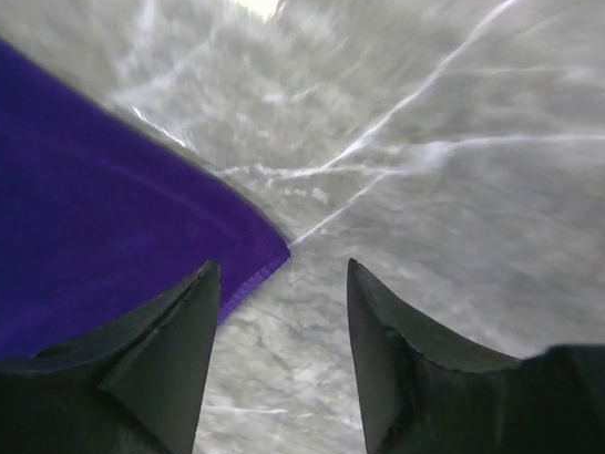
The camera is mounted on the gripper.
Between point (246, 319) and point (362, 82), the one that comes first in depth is point (362, 82).
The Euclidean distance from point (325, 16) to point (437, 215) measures ten centimetres.
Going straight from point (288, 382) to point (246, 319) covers five centimetres.
